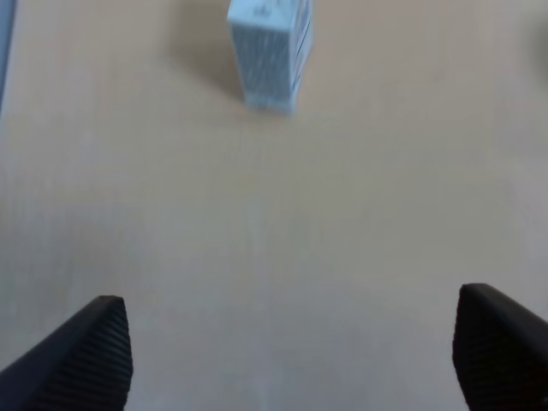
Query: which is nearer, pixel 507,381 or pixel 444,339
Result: Closer: pixel 507,381
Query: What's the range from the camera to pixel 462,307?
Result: It's about 11.5 cm away.
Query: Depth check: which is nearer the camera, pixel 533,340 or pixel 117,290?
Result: That would be pixel 533,340.
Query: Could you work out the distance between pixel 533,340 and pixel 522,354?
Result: About 0.3 cm.
